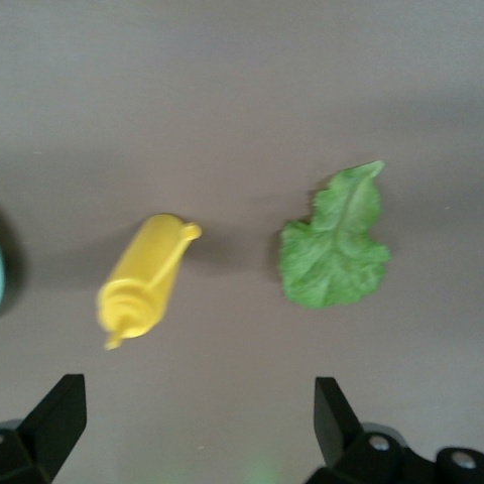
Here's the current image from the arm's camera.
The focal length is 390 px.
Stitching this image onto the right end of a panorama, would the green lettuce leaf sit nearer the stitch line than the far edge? no
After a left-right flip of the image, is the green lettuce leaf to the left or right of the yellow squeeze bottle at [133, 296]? left
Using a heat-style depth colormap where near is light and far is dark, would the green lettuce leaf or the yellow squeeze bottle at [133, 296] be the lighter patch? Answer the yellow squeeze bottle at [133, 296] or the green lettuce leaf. the yellow squeeze bottle
